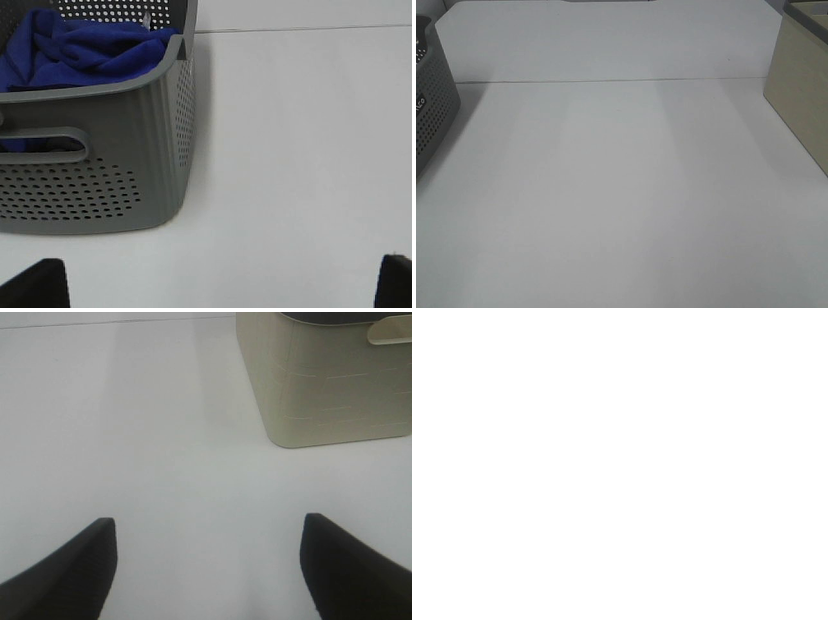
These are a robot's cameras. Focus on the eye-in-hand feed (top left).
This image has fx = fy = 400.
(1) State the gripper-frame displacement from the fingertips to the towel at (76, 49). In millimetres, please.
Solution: left by 168 millimeters, then up by 44 millimeters, then forward by 413 millimeters
